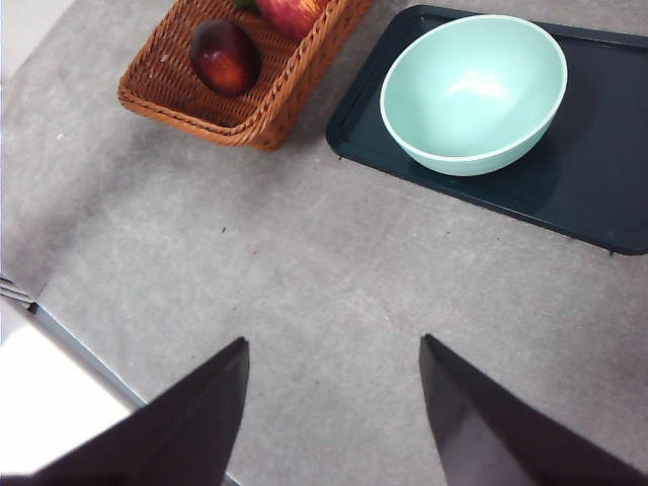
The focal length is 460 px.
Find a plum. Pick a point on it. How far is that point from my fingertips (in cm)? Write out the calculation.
Where the fingertips would meet: pixel (335, 351), depth: about 12.3 cm
Plum: pixel (225, 56), depth: about 41.1 cm
Ahead = object depth - fingertip depth = 41.1 - 12.3 = 28.8 cm
Right of the fingertips: about -9.7 cm
Down from the fingertips: about -19.6 cm
Straight-line distance = sqrt(ahead^2 + right^2 + down^2) = sqrt(28.8^2 + (-9.7)^2 + (-19.6)^2) = 36.2 cm
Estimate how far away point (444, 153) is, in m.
0.35
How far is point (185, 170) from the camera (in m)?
0.46
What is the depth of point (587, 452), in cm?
7.1
